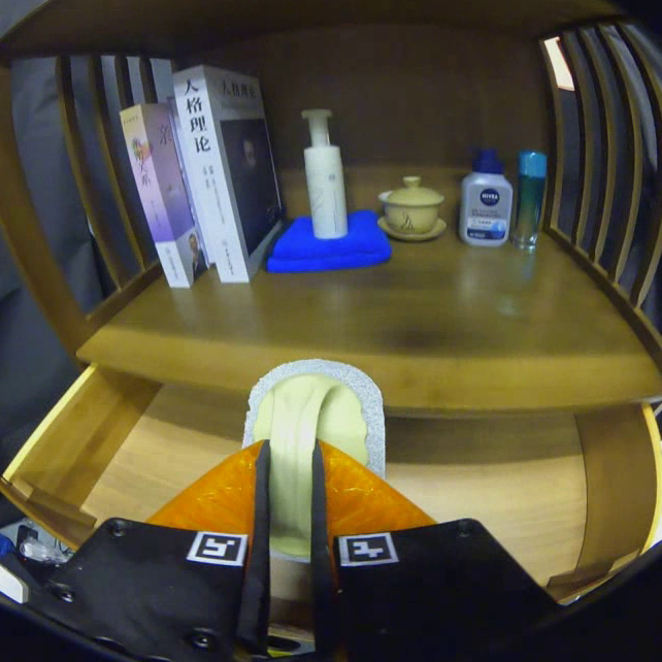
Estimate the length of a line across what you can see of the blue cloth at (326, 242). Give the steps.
True span ≈ 12.6 cm
Edges: (272, 249), (385, 236)
Span in the image = √((385 - 272)² + (249 - 236)²) = 114 px
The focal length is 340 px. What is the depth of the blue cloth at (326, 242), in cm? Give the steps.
Distance from the camera = focal length · true span / span in the image = 340 · 12.6 / 114 = 37.6 cm
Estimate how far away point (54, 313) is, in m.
0.259
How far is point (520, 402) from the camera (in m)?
0.175
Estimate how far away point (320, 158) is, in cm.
34.1
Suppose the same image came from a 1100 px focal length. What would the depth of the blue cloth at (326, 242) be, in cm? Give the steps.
Distance from the camera = focal length · true span / span in the image = 1100 · 12.6 / 114 = 121.6 cm
